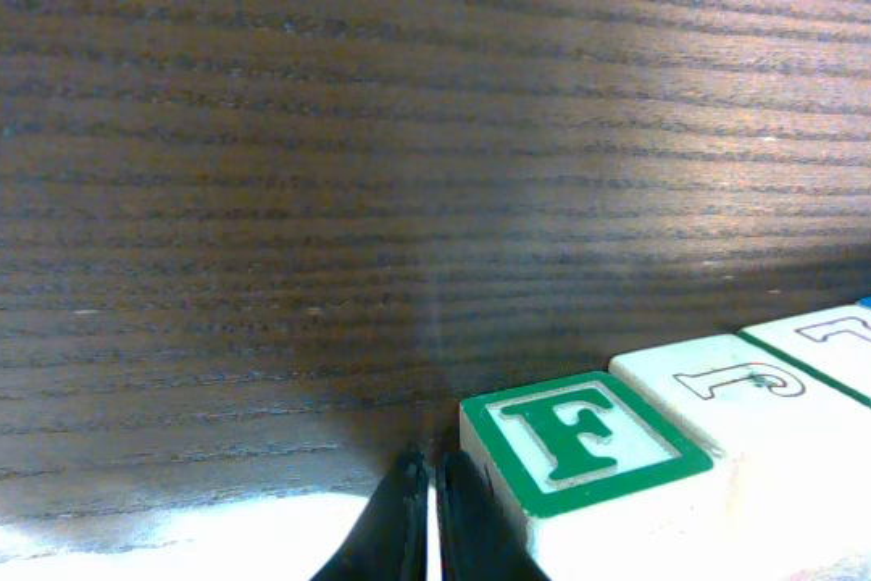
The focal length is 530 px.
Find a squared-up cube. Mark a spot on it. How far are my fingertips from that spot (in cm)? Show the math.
Where the fingertips would meet: at (427, 477), depth ≈ 9.5 cm
Squared-up cube: at (587, 462), depth ≈ 7.6 cm
Ahead = object depth - fingertip depth = 7.6 - 9.5 = -1.9 cm
Right of the fingertips ≈ 2.4 cm
Down from the fingertips ≈ -0.9 cm
Total distance = sqrt(ahead^2 + right^2 + down^2) = sqrt((-1.9)^2 + 2.4^2 + (-0.9)^2) = 3.2 cm
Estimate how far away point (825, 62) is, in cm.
9.0
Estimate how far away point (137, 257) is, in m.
0.07
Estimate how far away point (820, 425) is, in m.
0.08
